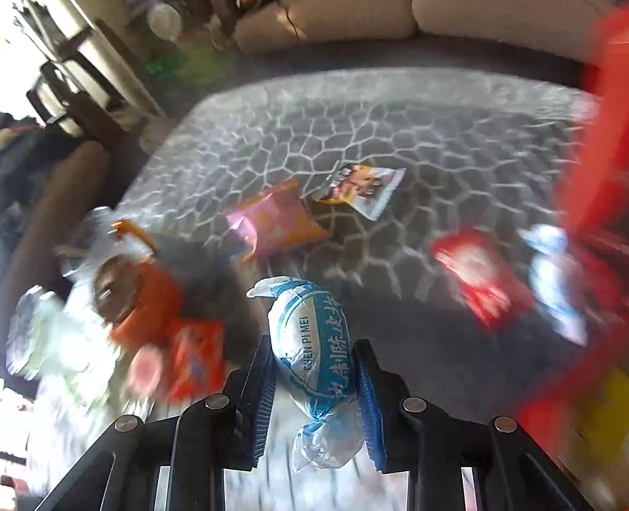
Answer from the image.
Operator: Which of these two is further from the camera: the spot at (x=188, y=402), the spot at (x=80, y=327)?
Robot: The spot at (x=80, y=327).
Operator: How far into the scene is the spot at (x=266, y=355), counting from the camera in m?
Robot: 0.103 m.
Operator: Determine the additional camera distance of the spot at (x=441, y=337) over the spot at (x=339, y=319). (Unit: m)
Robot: 0.080 m.
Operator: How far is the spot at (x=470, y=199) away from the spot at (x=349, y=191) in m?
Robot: 0.105 m.
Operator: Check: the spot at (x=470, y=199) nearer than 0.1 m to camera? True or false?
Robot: False.
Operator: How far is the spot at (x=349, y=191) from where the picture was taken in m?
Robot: 0.256 m.
